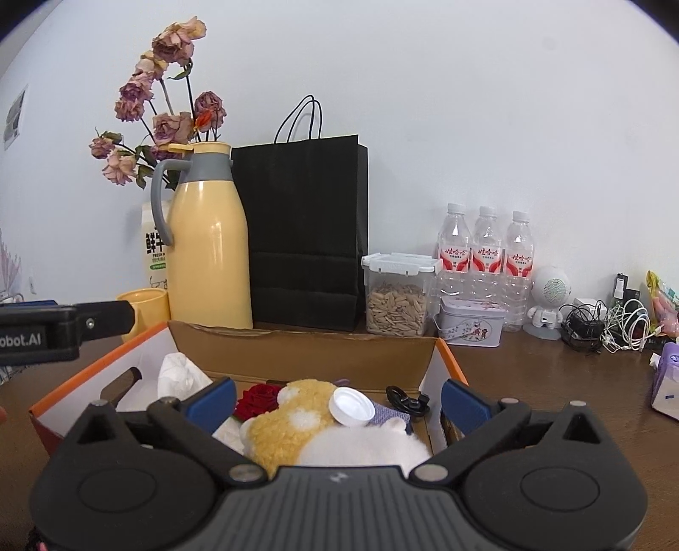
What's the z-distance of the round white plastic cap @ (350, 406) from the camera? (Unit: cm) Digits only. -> 19.3
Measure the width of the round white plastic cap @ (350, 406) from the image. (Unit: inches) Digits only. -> 1.1
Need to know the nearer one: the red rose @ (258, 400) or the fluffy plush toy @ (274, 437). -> fluffy plush toy
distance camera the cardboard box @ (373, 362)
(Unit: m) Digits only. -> 0.337
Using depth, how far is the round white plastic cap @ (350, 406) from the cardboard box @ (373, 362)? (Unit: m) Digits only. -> 0.147
